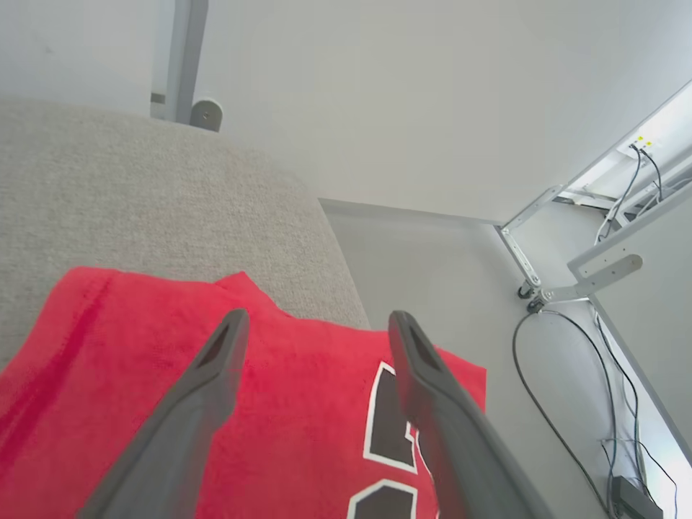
Measured from the camera, the spot at pixel (466,145) is 76 centimetres away.
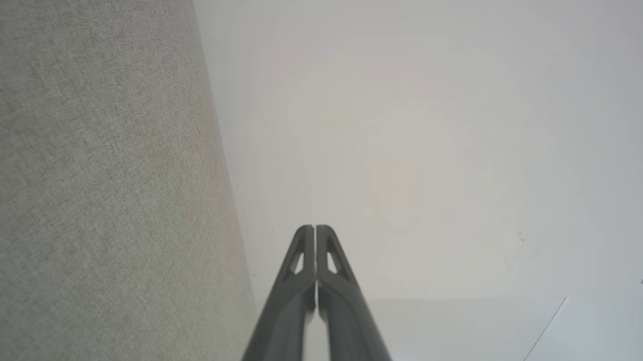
Measured from the camera, the spot at pixel (597,3) is 37 centimetres away.
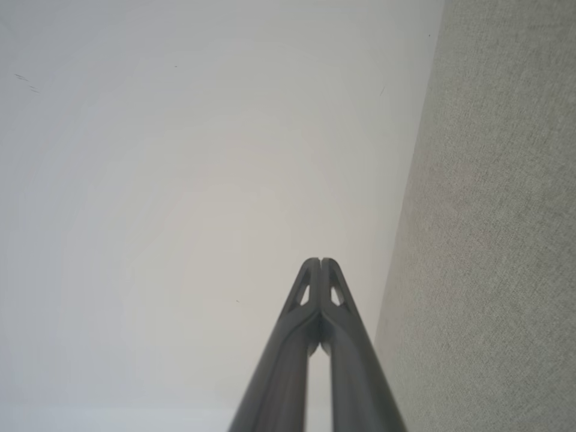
Measured from the camera, the spot at pixel (568,176) is 13 centimetres away.
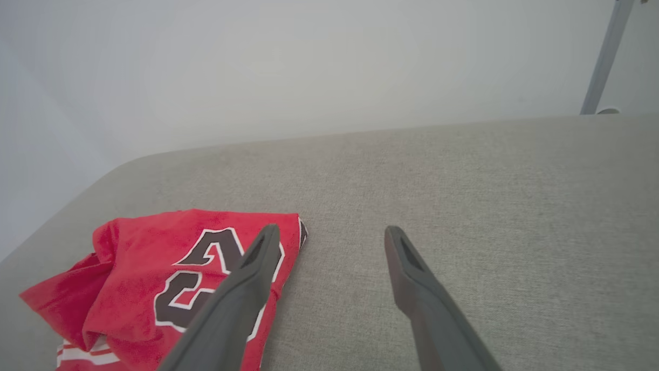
Measured from the camera, the spot at pixel (498,306) is 17 centimetres away.
